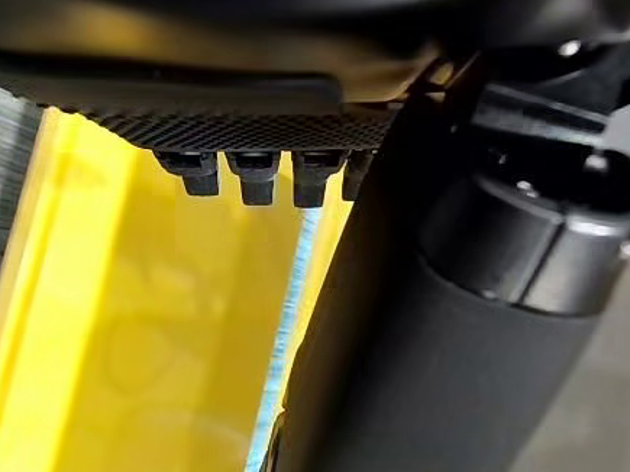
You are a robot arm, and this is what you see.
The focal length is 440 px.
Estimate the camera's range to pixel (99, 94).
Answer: 67mm
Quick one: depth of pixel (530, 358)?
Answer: 67mm
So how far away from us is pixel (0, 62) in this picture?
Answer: 60mm
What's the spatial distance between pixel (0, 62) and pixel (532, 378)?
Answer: 92mm
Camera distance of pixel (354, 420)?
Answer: 79mm
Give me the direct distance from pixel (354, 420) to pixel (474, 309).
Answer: 31mm
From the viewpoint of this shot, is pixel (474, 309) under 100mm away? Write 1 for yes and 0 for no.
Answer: 1
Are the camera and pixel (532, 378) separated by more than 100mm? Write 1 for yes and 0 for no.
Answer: 0
